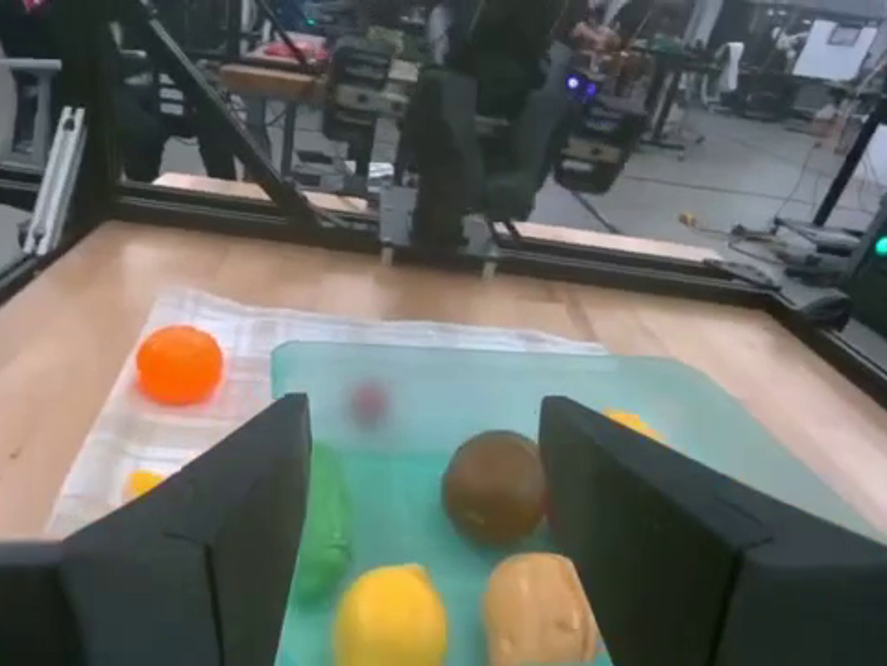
If you ran np.flipud on the photo, which side would the orange seen at (180, 354) appear on, right or left?
left
If a horizontal line sweeps up the photo from its bottom edge, which would it touch first, the lemon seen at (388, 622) or the orange seen at (180, 354)?
the lemon
Using column numbers that increase to the right, is the column of the lemon the smaller number compared with the orange seen at (180, 354)?
no
A robot must reject the incorrect claim about distance to the camera. Which does it reject: the lemon is nearer or the orange seen at (180, 354) is nearer?
the orange is nearer
